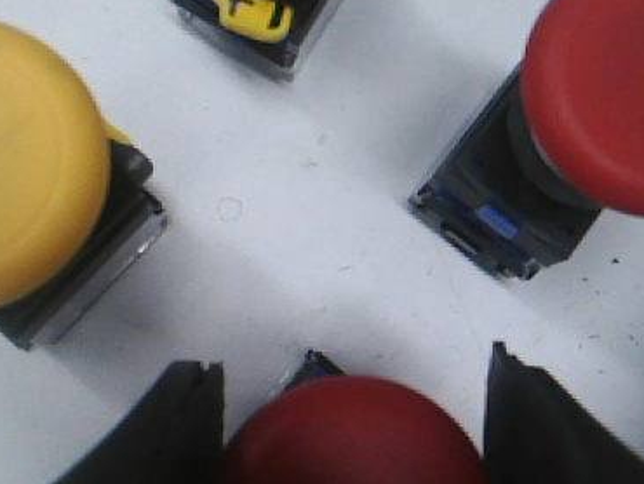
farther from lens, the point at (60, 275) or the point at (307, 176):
point at (307, 176)
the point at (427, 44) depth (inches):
7.7
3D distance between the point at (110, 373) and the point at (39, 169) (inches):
3.1
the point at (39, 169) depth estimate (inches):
4.2
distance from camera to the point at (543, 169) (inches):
5.3
